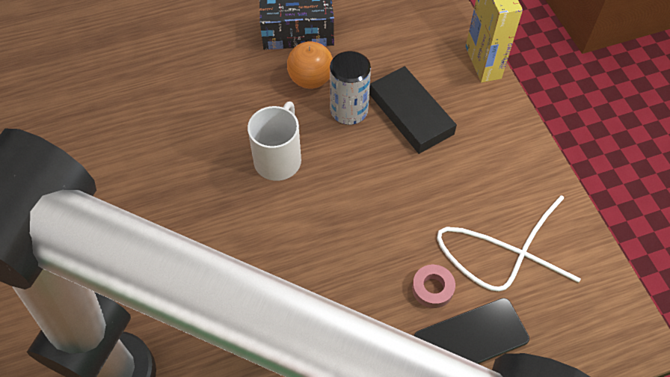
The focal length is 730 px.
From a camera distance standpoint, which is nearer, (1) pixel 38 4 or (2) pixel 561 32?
(1) pixel 38 4

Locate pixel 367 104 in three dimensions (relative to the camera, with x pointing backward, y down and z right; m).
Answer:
(-1.232, -0.143, 0.055)

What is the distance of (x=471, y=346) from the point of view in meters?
1.04

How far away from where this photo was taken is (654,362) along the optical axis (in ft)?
3.41

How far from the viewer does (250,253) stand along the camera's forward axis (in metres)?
1.13

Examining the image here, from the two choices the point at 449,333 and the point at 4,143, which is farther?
the point at 449,333

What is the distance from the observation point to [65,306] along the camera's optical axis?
690 millimetres

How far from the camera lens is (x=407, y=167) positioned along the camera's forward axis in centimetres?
120.9

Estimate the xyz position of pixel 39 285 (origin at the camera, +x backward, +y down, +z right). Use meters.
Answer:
(-0.623, 0.083, -0.254)

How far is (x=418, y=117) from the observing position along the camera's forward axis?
1.22 meters

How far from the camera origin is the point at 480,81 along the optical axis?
1.30 metres

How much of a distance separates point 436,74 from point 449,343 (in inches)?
19.90

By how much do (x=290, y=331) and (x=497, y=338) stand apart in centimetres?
61.3

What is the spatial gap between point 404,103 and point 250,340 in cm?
78.9

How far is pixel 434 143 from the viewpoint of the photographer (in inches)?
48.18

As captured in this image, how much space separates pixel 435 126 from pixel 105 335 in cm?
63.1

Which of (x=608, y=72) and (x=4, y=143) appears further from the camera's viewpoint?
(x=608, y=72)
